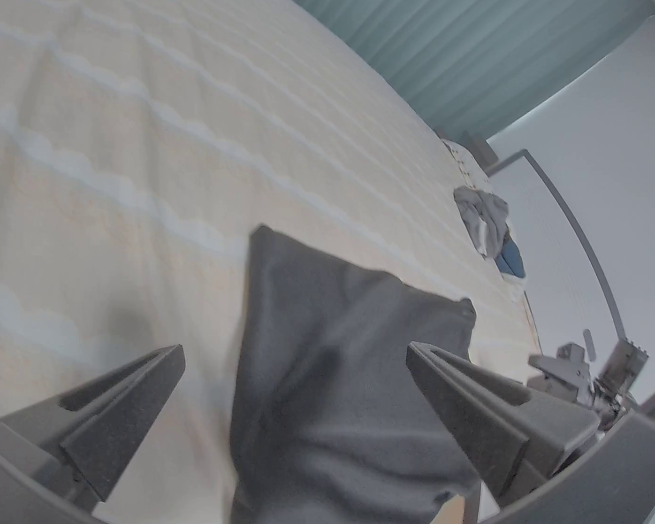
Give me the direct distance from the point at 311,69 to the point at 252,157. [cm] Roughly 31.1 cm
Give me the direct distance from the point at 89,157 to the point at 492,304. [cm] Roughly 73.8 cm
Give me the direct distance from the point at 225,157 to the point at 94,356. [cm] Roughly 14.4 cm
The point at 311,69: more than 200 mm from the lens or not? Yes
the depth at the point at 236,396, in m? Roughly 0.105 m
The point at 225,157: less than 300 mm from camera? Yes
